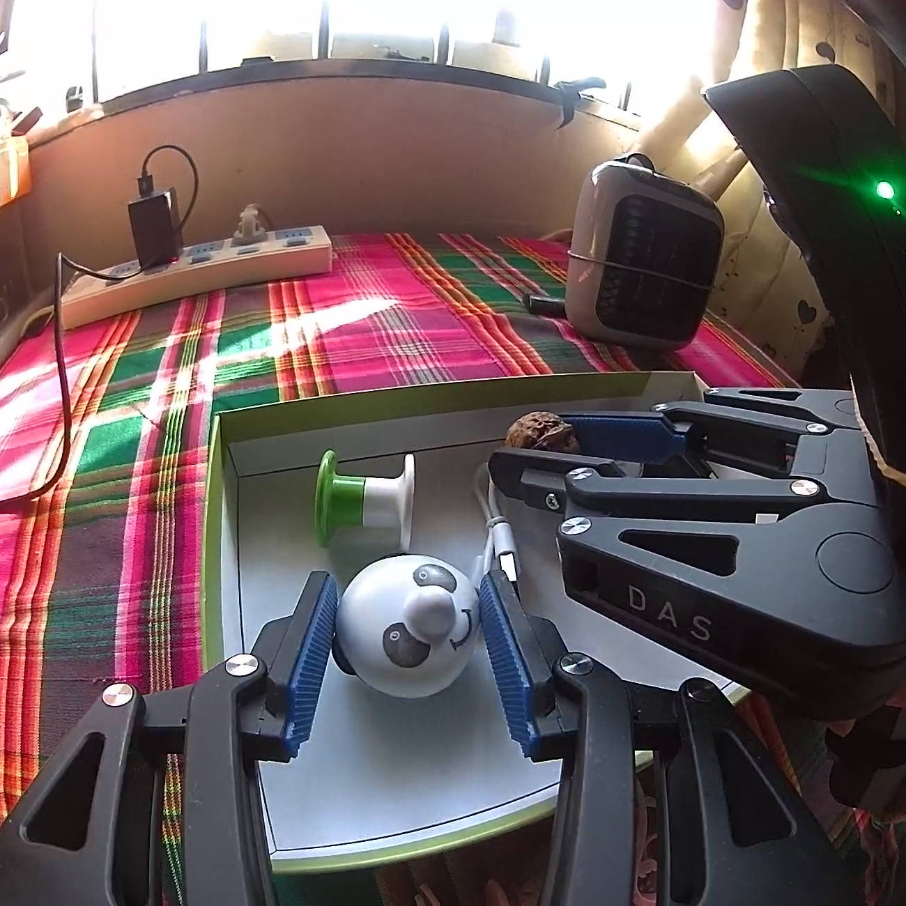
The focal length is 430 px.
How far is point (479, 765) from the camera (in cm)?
10.3
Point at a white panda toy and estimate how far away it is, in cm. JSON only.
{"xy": [408, 615], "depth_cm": 10.7}
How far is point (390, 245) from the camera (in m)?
0.396
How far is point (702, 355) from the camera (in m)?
0.301
